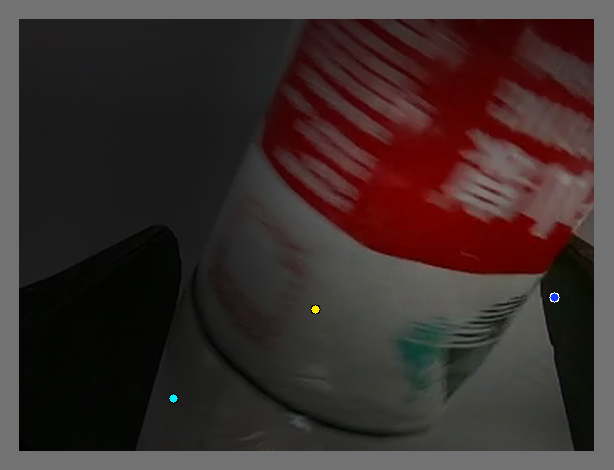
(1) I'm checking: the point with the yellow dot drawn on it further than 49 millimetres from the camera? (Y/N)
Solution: Y
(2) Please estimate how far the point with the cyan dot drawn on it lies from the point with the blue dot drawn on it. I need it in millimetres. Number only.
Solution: 80
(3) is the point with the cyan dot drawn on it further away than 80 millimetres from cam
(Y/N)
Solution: Y
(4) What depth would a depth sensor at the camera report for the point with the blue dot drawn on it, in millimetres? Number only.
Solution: 132
